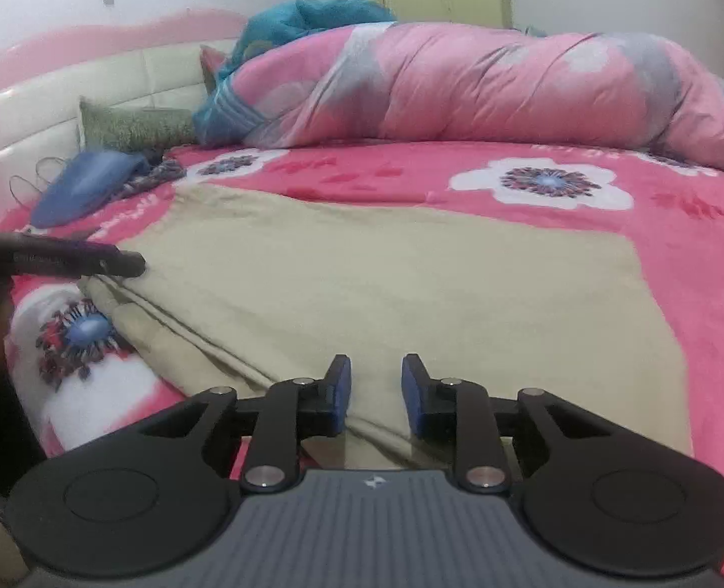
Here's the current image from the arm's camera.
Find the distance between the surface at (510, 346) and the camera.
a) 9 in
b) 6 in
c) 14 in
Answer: b) 6 in
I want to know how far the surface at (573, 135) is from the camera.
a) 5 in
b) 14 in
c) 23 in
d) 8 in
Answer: c) 23 in
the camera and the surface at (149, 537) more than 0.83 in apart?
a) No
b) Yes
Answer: b) Yes
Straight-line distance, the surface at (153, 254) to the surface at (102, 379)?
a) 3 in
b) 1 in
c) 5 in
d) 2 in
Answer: c) 5 in
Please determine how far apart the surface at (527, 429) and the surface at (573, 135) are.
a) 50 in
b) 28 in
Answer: b) 28 in
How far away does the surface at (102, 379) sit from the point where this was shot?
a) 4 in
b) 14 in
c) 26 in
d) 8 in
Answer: d) 8 in
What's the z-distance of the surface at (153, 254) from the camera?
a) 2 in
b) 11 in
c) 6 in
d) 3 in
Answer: b) 11 in
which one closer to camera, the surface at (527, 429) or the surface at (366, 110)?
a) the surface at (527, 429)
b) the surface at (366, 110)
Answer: a) the surface at (527, 429)
